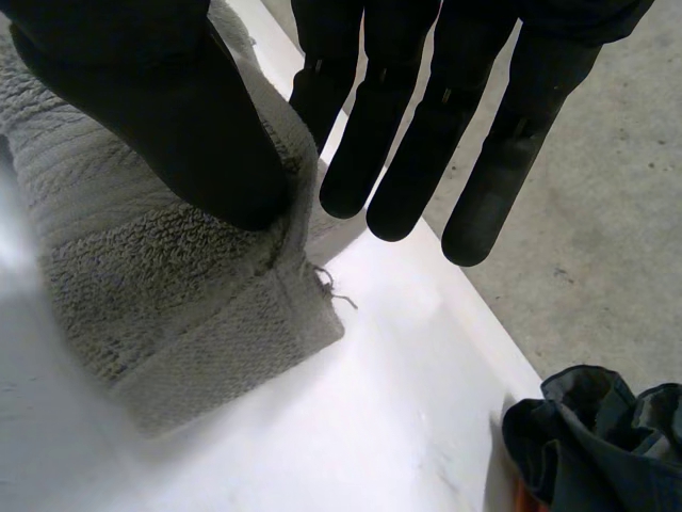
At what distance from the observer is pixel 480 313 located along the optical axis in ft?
1.799

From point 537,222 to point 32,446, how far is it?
0.580 meters

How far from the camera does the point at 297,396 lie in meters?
0.202

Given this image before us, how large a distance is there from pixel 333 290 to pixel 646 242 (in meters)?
0.453

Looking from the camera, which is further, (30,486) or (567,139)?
(567,139)

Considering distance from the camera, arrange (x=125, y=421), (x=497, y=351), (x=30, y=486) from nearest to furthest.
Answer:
(x=30, y=486) < (x=125, y=421) < (x=497, y=351)

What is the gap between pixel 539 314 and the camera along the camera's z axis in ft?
1.907

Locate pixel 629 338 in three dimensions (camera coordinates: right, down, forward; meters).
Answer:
(0.379, 0.112, 0.541)

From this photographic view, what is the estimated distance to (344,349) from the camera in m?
0.254

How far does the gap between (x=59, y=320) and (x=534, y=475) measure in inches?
11.13

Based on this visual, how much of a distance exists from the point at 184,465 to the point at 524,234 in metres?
0.539

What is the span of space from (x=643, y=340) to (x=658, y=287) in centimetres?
7.2

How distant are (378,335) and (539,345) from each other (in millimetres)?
394

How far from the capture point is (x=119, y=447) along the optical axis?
0.131 m

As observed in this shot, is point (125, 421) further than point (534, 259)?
No

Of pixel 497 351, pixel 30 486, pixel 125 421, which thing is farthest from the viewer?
pixel 497 351

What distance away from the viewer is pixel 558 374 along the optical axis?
36.8cm

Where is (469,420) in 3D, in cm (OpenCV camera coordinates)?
(10.2, 13.0, 32.3)

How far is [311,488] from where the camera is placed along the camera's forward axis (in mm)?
176

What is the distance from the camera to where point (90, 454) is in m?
0.124

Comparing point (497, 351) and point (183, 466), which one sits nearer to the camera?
point (183, 466)

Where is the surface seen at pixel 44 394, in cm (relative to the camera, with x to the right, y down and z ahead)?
(-8.8, 4.2, 12.4)

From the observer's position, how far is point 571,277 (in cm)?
55.8
